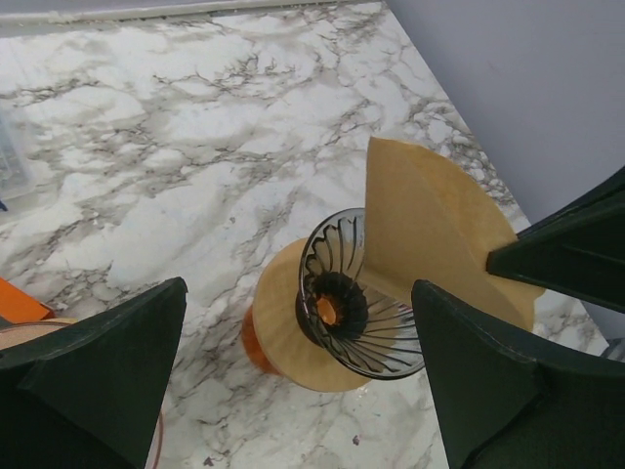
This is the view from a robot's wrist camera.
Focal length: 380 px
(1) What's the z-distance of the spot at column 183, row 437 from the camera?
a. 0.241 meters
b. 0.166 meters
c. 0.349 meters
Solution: c.
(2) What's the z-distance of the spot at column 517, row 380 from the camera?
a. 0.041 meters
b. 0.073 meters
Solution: b.
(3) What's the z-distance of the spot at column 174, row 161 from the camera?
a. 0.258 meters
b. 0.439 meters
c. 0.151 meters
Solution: b.
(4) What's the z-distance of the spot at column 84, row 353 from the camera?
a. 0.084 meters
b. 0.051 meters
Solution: a.
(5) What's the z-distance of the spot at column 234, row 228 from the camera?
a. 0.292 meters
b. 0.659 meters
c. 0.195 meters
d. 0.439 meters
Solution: d.
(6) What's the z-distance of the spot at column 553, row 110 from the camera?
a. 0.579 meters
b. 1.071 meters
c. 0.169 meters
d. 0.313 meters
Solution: a.
